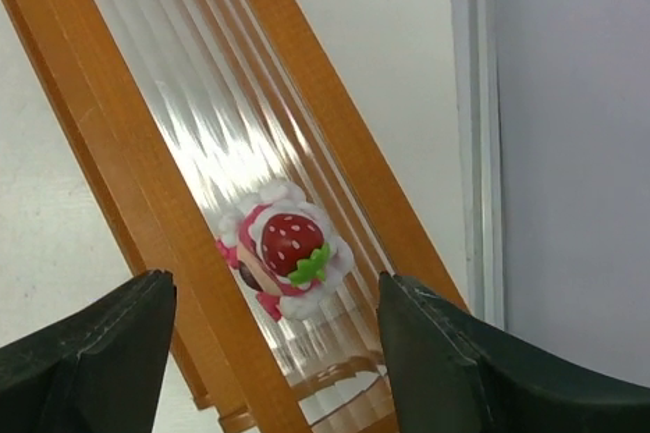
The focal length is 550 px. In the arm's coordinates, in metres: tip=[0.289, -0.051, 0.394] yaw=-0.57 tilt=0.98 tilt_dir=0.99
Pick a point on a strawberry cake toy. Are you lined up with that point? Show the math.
Strawberry cake toy: pixel (284, 248)
Spot straight below the gripper: (265, 252)
Error right in the picture: about 0.007 m
Error up in the picture: about 0.001 m
Picture right, in the arm's axes = (cos(yaw), sin(yaw)) = (cos(-0.57), sin(-0.57)) = (0.842, -0.540)
Picture up, in the arm's axes = (-sin(yaw), cos(yaw)) = (0.540, 0.842)
Move = error right * picture right + error up * picture up = 0.007 * (0.842, -0.540) + 0.001 * (0.540, 0.842) = (0.006, -0.003) m
Goal = tip + move = (0.289, -0.051) + (0.006, -0.003) = (0.295, -0.054) m
Distance to move = sqrt(0.006^2 + (-0.003)^2) = 0.007 m
Lined up (within 0.02 m)? 0.007 < 0.02, so yes
